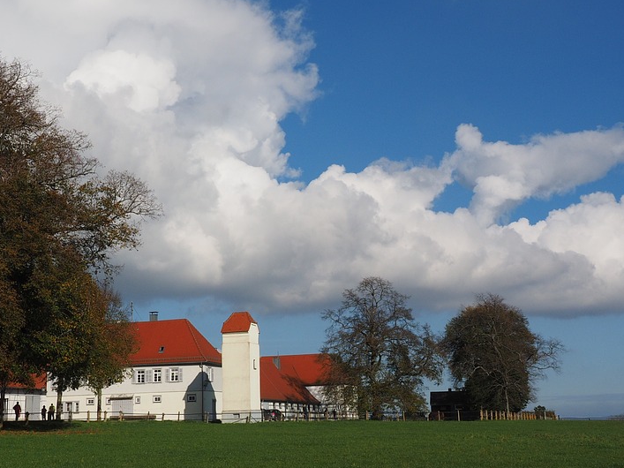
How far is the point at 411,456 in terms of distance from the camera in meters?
28.3

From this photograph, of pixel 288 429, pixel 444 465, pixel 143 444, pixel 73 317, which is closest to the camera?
pixel 444 465

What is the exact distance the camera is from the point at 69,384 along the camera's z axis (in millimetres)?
59593

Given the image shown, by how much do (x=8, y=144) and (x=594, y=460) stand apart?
31.2 meters

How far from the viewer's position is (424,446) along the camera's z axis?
3400 centimetres

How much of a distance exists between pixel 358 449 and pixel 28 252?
19246 millimetres

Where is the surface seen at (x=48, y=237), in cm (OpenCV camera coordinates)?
(-1272, 19, 4088)

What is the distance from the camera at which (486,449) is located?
31.8m

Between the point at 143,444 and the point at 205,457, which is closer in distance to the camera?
the point at 205,457

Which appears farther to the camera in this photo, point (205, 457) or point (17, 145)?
point (17, 145)

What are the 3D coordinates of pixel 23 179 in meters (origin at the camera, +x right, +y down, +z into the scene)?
(-13.78, -2.59, 40.10)

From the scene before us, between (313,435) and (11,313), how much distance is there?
16.2 m

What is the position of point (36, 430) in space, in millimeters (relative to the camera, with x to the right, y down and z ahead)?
(-15689, 11129, 48914)

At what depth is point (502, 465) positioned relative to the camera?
2463cm

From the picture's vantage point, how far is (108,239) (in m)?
44.6

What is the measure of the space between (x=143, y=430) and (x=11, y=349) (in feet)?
40.3

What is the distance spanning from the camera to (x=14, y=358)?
4135 centimetres

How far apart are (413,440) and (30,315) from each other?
19.4 m

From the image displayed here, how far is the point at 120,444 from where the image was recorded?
34.9m

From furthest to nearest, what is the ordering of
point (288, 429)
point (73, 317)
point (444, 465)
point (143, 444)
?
point (288, 429) > point (73, 317) > point (143, 444) > point (444, 465)

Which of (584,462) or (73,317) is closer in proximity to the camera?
(584,462)

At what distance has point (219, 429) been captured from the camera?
56.1m

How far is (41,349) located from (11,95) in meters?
12.9
